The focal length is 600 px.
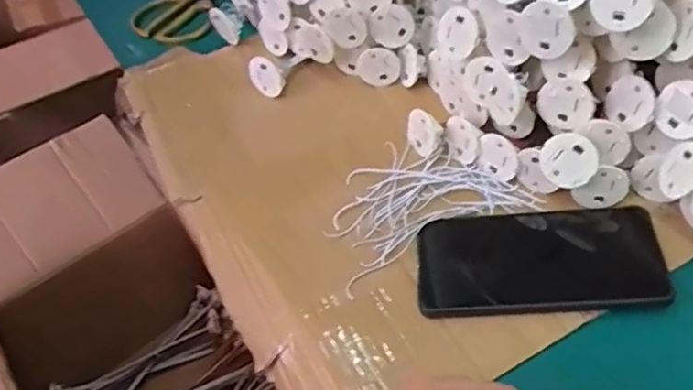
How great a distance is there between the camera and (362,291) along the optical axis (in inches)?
16.58

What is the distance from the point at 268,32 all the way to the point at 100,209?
34.19 inches

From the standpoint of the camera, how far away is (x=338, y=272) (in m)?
0.435

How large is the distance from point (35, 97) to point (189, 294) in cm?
70.0

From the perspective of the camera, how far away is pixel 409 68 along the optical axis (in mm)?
539

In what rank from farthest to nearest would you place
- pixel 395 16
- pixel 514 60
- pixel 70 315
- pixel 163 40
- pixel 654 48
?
pixel 70 315 → pixel 163 40 → pixel 395 16 → pixel 514 60 → pixel 654 48

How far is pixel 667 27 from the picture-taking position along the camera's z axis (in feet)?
1.206

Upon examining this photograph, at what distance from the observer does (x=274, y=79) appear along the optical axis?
1.839 ft

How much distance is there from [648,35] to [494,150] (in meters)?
0.133

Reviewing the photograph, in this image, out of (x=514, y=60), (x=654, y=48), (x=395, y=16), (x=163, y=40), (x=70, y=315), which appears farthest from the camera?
(x=70, y=315)

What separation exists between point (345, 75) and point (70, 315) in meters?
0.848

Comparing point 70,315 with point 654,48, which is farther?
point 70,315

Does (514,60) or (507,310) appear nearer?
(507,310)

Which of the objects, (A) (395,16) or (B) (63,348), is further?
(B) (63,348)

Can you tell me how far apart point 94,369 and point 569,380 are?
1.097 metres

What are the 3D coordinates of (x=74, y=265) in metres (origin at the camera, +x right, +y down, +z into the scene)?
(-0.476, 0.125, 1.095)

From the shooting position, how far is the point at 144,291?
1210 mm

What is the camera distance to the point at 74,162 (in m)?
1.173

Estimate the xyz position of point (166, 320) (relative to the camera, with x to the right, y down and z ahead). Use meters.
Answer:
(-0.371, 0.261, 1.272)

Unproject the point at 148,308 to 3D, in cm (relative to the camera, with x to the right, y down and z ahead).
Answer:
(-39.6, 23.0, 124.1)

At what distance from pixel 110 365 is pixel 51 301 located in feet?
0.680

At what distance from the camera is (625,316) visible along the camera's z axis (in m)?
0.388

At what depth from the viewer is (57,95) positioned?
1.576 meters
